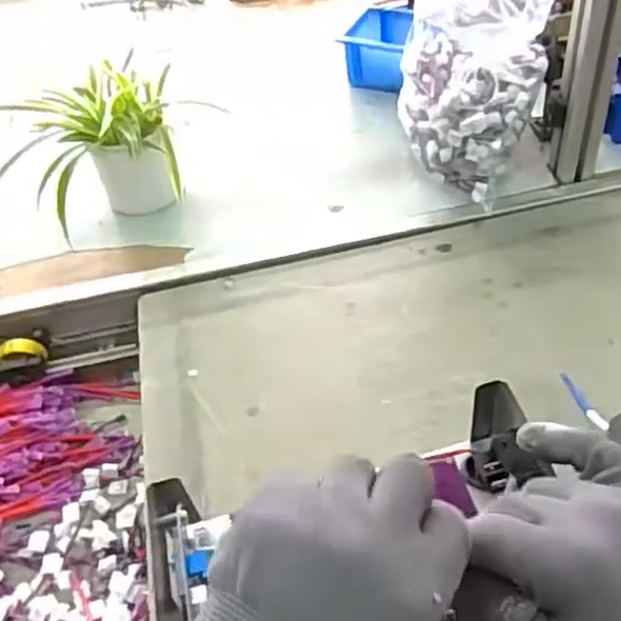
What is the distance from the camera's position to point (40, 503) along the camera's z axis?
0.68 m

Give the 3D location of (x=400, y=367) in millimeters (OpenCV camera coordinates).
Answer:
(85, 53, 661)

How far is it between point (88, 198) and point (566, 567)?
0.70 metres

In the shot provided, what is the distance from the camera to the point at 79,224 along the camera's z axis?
0.83 m

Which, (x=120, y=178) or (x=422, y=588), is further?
(x=120, y=178)

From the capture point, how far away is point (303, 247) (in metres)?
0.77

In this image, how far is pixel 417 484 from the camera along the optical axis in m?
0.27

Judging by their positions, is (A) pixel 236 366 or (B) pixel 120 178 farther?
(B) pixel 120 178

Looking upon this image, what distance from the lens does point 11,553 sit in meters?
0.65

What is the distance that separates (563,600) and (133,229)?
27.31 inches

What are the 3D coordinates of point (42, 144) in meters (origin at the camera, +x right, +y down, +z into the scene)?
(-0.283, -0.176, 0.764)

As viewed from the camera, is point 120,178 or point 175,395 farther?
point 120,178

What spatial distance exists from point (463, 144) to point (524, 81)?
0.09 m

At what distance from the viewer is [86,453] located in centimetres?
71.0

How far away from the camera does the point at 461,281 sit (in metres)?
0.71

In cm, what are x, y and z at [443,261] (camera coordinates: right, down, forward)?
(13.9, -5.1, 73.0)

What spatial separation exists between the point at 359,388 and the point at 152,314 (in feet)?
0.76

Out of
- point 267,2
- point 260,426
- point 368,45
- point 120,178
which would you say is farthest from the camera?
point 267,2

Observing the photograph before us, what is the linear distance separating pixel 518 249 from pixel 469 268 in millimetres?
56

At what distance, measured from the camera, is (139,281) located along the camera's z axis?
76.7 centimetres

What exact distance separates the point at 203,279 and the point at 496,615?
517mm

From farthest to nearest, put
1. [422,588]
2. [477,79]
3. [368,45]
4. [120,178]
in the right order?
1. [368,45]
2. [120,178]
3. [477,79]
4. [422,588]

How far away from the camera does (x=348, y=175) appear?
90.1 centimetres
